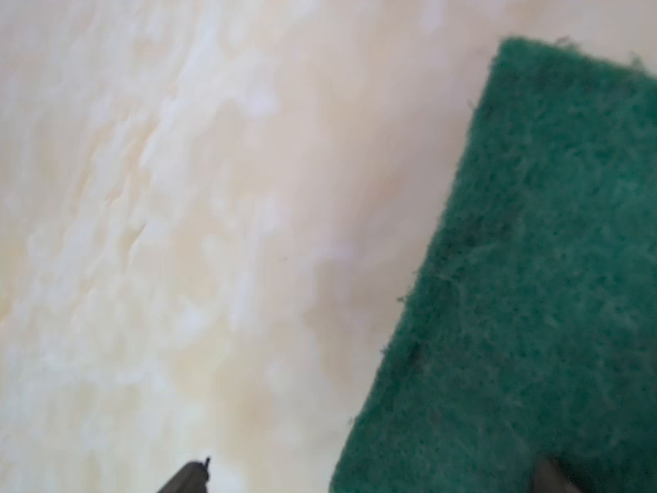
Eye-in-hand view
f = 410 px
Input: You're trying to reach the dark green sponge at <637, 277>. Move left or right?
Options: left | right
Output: right
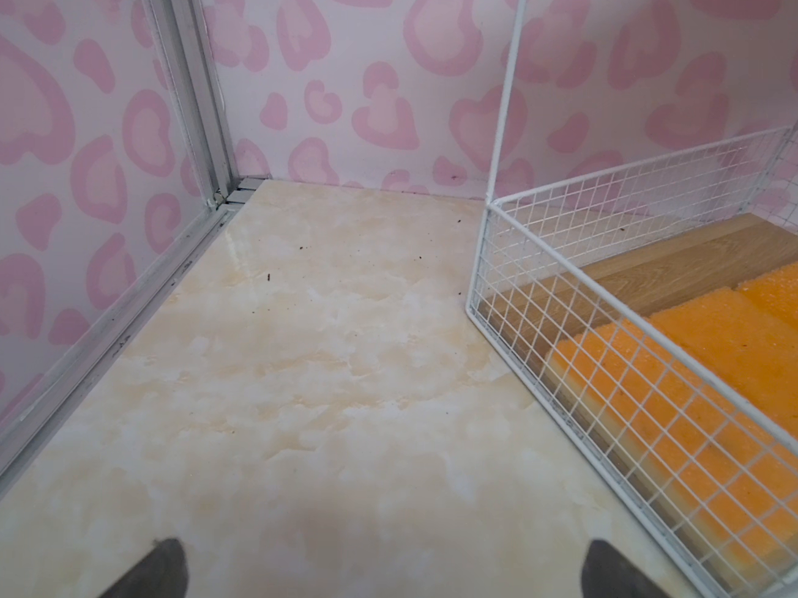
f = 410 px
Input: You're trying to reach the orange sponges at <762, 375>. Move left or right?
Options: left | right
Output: right
